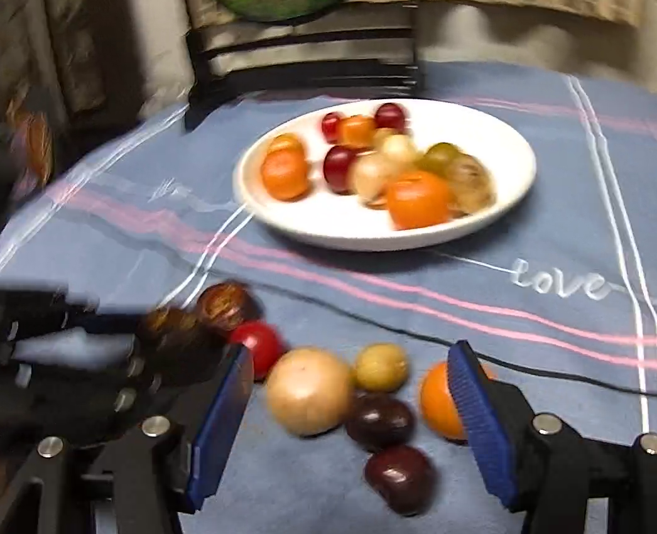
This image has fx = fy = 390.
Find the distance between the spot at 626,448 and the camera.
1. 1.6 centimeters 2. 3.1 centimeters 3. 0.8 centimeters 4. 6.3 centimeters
4. 6.3 centimeters
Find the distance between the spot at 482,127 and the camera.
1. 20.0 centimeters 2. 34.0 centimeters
2. 34.0 centimeters
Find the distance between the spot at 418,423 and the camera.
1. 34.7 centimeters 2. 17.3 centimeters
2. 17.3 centimeters
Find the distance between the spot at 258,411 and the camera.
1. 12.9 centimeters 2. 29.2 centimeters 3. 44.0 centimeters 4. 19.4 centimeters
4. 19.4 centimeters
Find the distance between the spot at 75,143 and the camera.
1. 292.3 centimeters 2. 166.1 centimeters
2. 166.1 centimeters
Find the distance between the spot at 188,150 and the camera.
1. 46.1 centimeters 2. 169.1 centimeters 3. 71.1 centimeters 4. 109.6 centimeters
1. 46.1 centimeters
